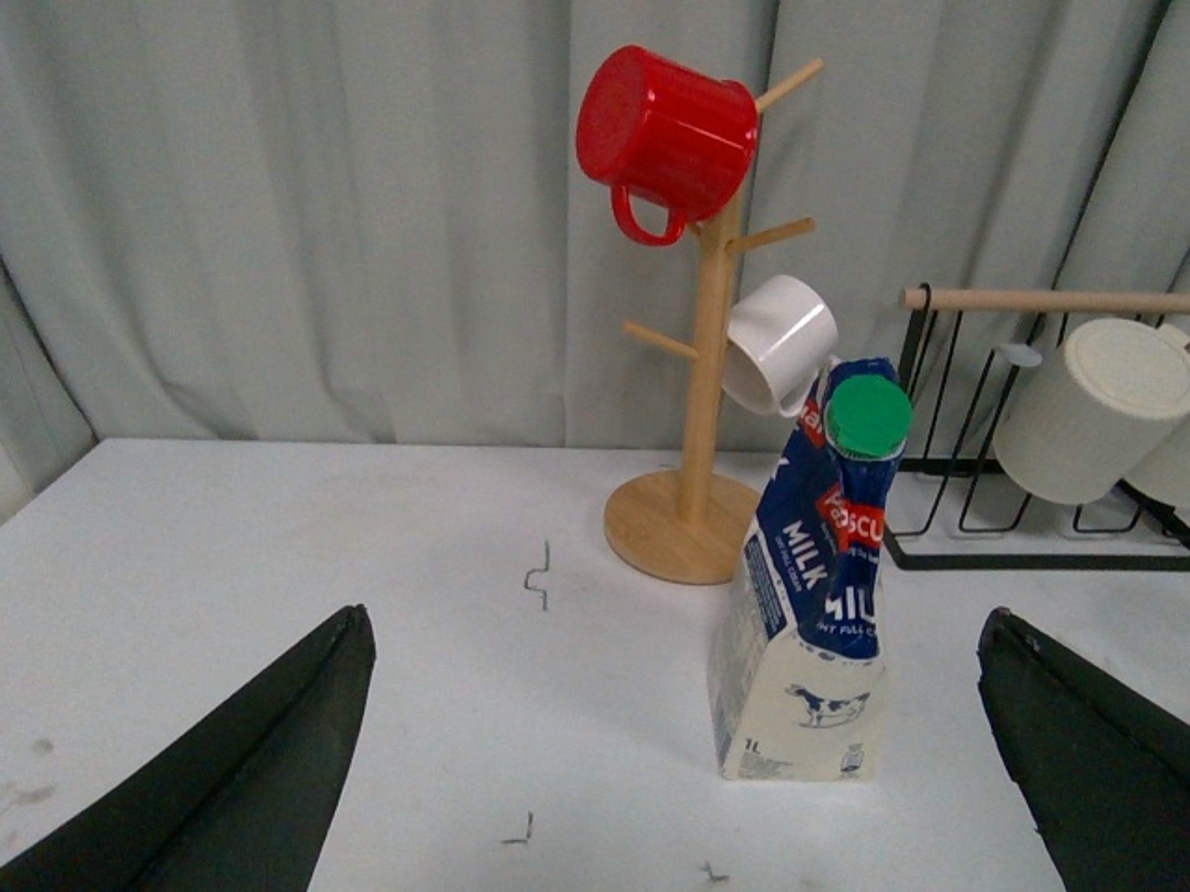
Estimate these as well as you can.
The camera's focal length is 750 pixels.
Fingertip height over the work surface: 0.259 m.
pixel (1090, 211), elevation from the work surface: 0.212 m.
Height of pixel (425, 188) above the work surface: 0.221 m.
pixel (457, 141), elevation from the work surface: 0.250 m.
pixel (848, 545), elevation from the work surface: 0.158 m.
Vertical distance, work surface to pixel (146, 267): 0.159 m.
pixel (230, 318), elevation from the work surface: 0.123 m.
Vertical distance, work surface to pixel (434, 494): 0.000 m.
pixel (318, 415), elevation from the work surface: 0.032 m.
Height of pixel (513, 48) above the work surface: 0.304 m.
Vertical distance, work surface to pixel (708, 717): 0.000 m.
